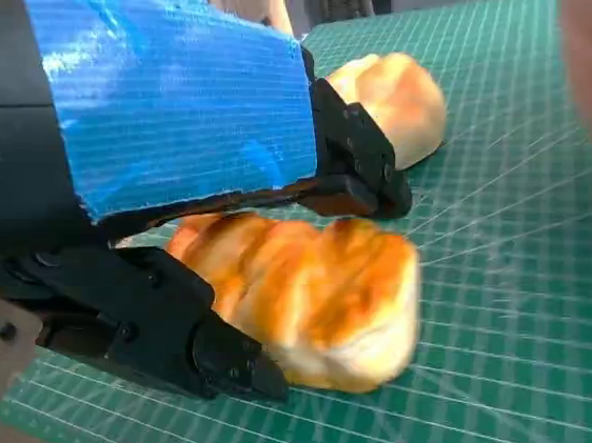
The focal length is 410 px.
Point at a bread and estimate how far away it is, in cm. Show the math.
Location: (397, 92)
Edge pixels: (363, 57), (435, 148)
Size in the image = sqrt((435 - 363)^2 + (148 - 57)^2) = 116 px
Physical size ≈ 6.4 cm
Depth = focal length * physical size / size in the image = 410 * 6.4 / 116 = 22.6 cm
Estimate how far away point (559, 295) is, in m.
0.153
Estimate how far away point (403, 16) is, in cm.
39.7
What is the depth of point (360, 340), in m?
0.125
